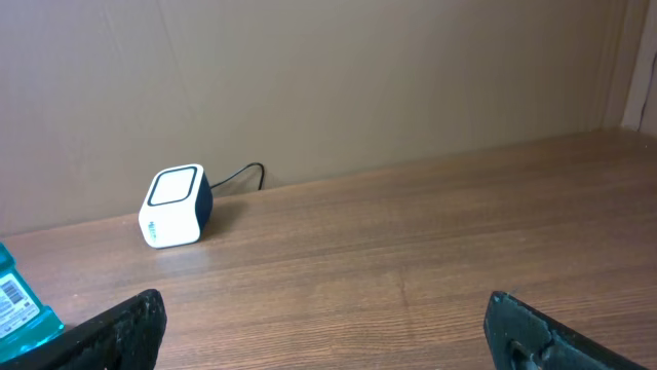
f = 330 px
> distance camera the scanner near 176,207
(Unit: mm) No need to be exact. Answer in a sentence.
From where the picture was taken, the scanner near 176,207 is about 495 mm away.
> Is the surface at 154,294 farther from the camera than the surface at 342,171, or is it the other way around? Answer in a sentence.
Between the surface at 154,294 and the surface at 342,171, the one lying at greater depth is the surface at 342,171.
> depth of the surface at 536,226
(Unit: mm) No need to be exact. Answer in a sentence.
Seen from the camera, the surface at 536,226 lies at a depth of 397 mm.
> Tell me the distance from the viewpoint to the surface at 577,159. (Unit: mm) No need to be exact. Answer in a sentence.
Along the camera's viewing axis, the surface at 577,159 is 527 mm out.
